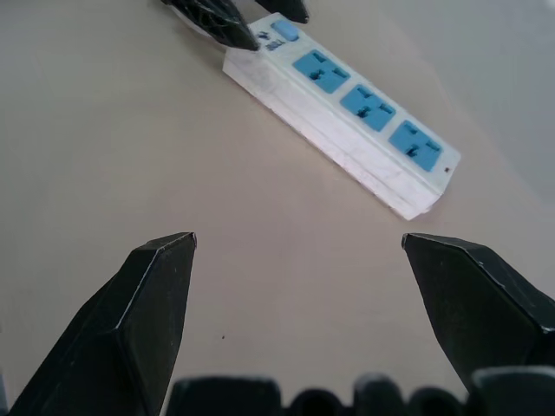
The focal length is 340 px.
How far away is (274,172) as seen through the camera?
24.1 cm

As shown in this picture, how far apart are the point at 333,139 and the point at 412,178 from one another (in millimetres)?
63

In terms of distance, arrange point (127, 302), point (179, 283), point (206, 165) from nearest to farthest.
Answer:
point (127, 302) → point (179, 283) → point (206, 165)

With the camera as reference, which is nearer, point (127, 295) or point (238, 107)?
point (127, 295)

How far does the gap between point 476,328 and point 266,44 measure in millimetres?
233

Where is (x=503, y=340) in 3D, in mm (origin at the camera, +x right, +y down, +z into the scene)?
(43, 25, 64)

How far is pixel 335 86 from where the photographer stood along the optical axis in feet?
0.826

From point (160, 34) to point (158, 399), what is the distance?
27.5cm

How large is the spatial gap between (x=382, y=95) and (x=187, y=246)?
0.223m

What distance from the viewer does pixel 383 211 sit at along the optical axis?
0.850 ft

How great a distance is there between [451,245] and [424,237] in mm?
14

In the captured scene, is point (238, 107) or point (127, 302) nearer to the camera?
point (127, 302)

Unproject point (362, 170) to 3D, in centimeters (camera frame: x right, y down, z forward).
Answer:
(6.6, -2.8, 25.6)

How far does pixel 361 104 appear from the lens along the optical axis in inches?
9.89

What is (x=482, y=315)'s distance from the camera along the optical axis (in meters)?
0.068

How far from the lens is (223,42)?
0.786 feet

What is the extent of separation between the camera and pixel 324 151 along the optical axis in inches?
10.35

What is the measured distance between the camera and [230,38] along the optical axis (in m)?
0.232

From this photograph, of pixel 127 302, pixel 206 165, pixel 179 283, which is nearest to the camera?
pixel 127 302

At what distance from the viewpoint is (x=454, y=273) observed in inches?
3.04

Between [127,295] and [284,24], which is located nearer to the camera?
[127,295]

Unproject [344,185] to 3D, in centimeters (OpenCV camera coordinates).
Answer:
(5.4, -1.7, 25.9)
